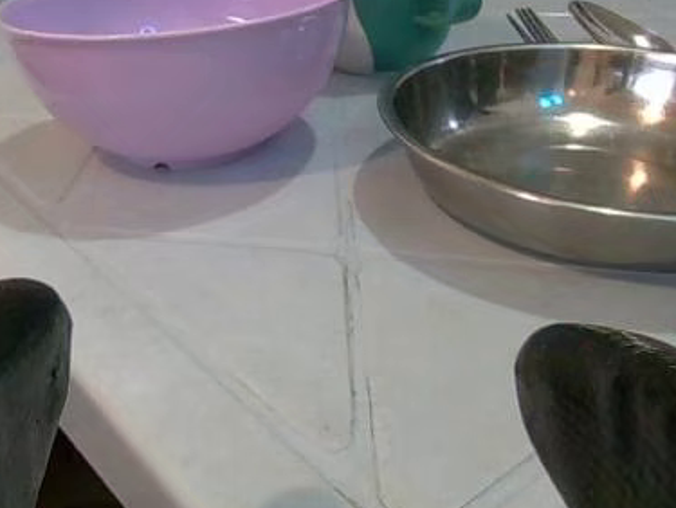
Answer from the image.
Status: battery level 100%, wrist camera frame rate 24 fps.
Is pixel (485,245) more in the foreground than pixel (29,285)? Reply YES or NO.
NO
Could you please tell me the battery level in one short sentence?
The battery level is 100%.
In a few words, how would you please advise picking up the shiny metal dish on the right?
Grip the rim and keep it level
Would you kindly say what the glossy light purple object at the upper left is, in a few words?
A bowl
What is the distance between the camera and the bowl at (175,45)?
24.2 centimeters
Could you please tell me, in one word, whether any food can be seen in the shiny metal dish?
No
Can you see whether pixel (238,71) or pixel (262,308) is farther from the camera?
pixel (238,71)
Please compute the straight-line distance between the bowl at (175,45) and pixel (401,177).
10.1 centimeters
